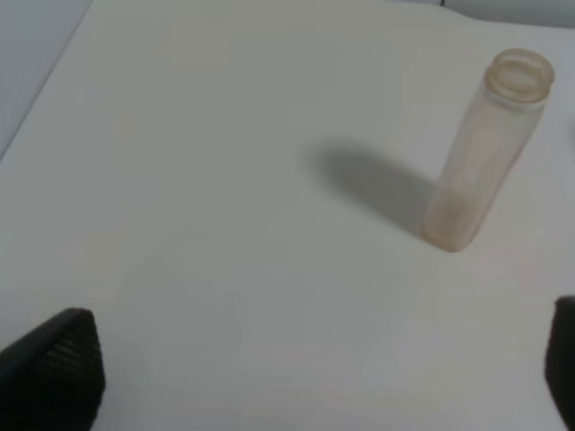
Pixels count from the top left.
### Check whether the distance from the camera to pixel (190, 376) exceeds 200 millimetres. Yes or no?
yes

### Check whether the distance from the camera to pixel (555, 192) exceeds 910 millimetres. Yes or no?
no

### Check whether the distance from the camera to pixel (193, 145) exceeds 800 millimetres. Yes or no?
no

